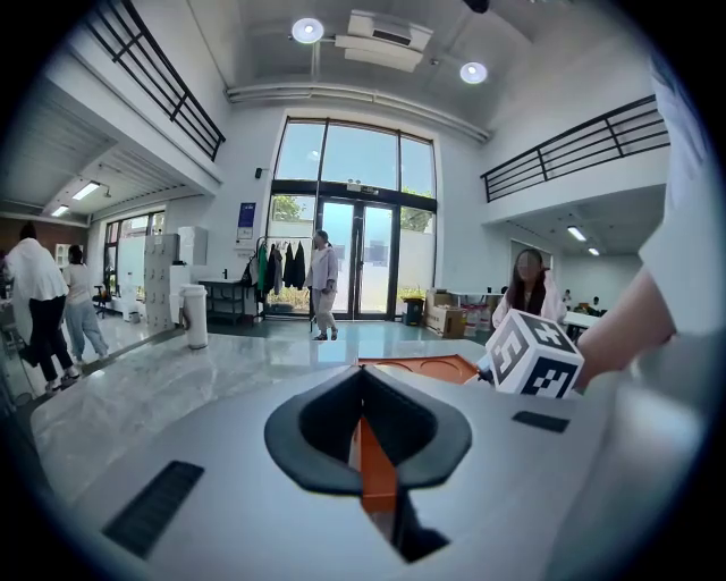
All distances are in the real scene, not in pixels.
<question>what is distance between pixel (329, 300) and pixel (259, 177)</question>
<answer>They're about 8.6 feet apart.</answer>
<question>depth of pixel (246, 311)</question>
<answer>Pixel (246, 311) sits about 8.8 feet away.</answer>
<question>So how far is pixel (208, 292) from pixel (285, 252)?</question>
<answer>I'd say 5.2 feet.</answer>
<question>If I'm looking through this camera, how far away is pixel (210, 304)?</question>
<answer>Around 8.0 feet.</answer>
<question>How much distance separates the camera from pixel (208, 292)?</question>
<answer>About 7.9 feet.</answer>
<question>I want the one farther from the camera, pixel (329, 300) or pixel (259, 177).</question>
<answer>That would be pixel (259, 177).</answer>
